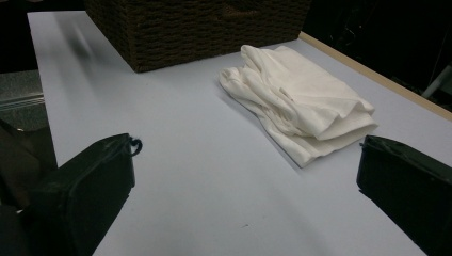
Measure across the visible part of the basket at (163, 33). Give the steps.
True span ≈ 38.2 cm
Edge pixels: (106, 36), (296, 36)
Span in pixels = 296 - 106 = 190 px
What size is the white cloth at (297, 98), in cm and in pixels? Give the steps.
True span ≈ 18.8 cm
Edge pixels: (245, 46), (345, 145)
Span in pixels = √((345 - 245)² + (145 - 46)²) = 141 px
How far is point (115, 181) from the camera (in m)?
0.071
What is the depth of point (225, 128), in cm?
28.1
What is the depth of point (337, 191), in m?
0.235
